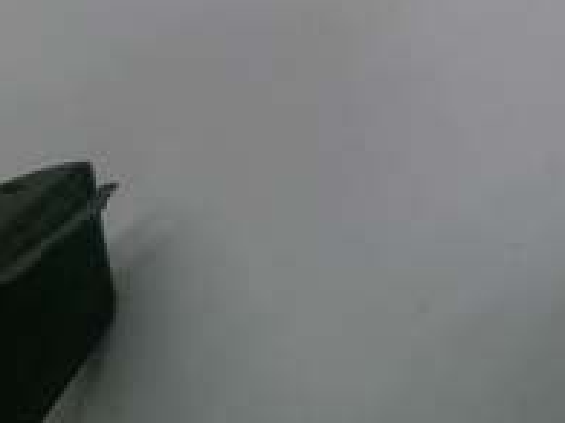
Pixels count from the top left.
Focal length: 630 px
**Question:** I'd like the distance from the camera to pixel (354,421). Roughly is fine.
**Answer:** 9 centimetres

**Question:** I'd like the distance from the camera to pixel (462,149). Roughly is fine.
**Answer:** 10 centimetres

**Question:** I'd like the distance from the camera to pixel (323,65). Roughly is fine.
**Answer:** 11 centimetres

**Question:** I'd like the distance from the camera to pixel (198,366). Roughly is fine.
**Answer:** 9 centimetres

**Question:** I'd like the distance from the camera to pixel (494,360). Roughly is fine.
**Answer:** 9 centimetres

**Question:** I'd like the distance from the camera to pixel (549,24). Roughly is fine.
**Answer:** 11 centimetres

